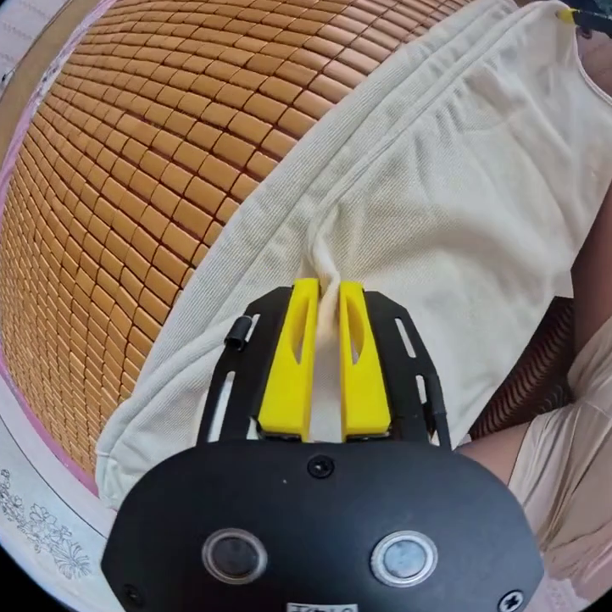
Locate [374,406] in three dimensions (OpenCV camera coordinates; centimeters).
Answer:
(2.0, 3.1, 6.8)

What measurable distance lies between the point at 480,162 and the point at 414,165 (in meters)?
0.063

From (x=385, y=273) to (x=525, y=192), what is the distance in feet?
0.514

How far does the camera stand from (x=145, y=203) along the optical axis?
187mm

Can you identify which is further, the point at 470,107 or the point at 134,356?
the point at 134,356

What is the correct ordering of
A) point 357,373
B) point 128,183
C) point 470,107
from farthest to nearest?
point 128,183 > point 470,107 > point 357,373

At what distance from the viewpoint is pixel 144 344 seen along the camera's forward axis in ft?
0.694

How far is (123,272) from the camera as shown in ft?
0.668

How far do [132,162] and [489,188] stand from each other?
34.4 centimetres

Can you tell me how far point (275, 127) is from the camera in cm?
15.8

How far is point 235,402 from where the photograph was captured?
70 millimetres

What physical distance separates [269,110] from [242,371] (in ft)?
0.652

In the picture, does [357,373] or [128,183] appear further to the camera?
[128,183]

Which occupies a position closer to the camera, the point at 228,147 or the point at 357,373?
the point at 357,373

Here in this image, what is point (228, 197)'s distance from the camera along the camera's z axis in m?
0.174

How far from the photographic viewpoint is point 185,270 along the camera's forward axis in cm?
19.1

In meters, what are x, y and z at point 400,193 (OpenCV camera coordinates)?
(0.069, -0.082, 0.153)

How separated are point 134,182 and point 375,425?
0.276 m

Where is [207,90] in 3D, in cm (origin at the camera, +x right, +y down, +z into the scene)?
(-10.3, -19.9, 15.7)

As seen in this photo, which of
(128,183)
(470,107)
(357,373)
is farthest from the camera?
(128,183)

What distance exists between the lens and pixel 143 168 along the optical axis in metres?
0.181

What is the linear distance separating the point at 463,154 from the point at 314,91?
137 mm

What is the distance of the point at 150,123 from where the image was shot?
17.0 centimetres
